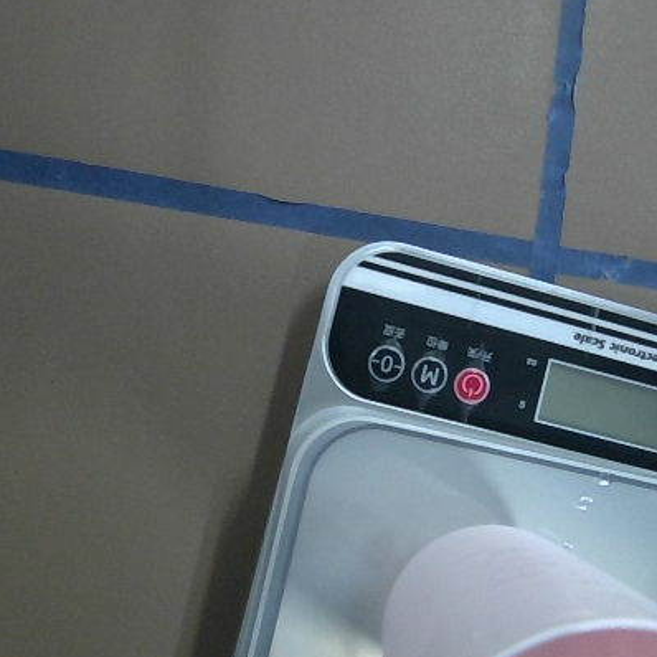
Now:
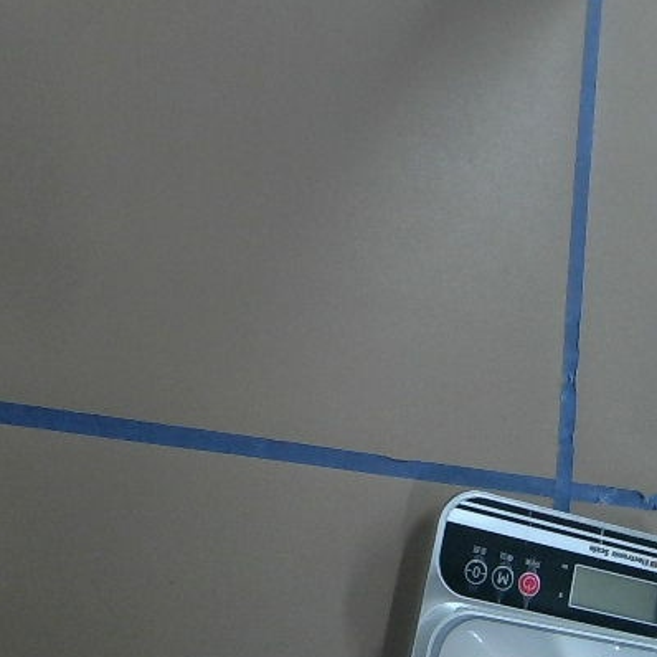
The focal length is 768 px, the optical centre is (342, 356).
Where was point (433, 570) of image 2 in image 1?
[316, 358]
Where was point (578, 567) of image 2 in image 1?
[554, 363]
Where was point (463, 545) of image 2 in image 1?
[367, 323]
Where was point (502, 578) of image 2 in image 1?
[429, 375]
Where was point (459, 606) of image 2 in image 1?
[354, 411]
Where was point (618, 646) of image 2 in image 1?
[606, 480]
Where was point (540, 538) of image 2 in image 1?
[493, 318]
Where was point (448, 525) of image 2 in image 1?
[344, 292]
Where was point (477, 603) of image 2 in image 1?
[385, 409]
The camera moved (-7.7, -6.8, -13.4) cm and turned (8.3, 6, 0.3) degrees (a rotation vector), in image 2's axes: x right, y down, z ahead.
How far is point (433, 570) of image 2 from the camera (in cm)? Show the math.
In image 1: (316, 358)
Lens distortion: small
Corrected for the turn = (316, 358) rotated by (-8.3, -6, -0.3) degrees = (234, 471)
Parallax in x = 234 − 433 = -199 px
Pixels from centre = 234 − 342 = -108 px
Depth = (focal length × move right − pixels from centre × move ahead) ÷ parallax = (768 × (-7.7) − (-108) × (-13.4)) ÷ (-199) = (-5913.6 − 1447.2) ÷ (-199) = -7360.8 ÷ (-199) = 37.0 cm
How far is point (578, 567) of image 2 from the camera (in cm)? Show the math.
In image 1: (554, 363)
Lens distortion: small
Corrected for the turn = (554, 363) rotated by (-8.3, -6, -0.3) degrees = (472, 473)
Parallax in x = 472 − 578 = -106 px
Pixels from centre = 472 − 342 = 130 px
Depth = (focal length × move right − pixels from centre × move ahead) ÷ parallax = (768 × (-7.7) − 130 × (-13.4)) ÷ (-106) = (-5913.6 − (-1742)) ÷ (-106) = -4171.6 ÷ (-106) = 39.4 cm
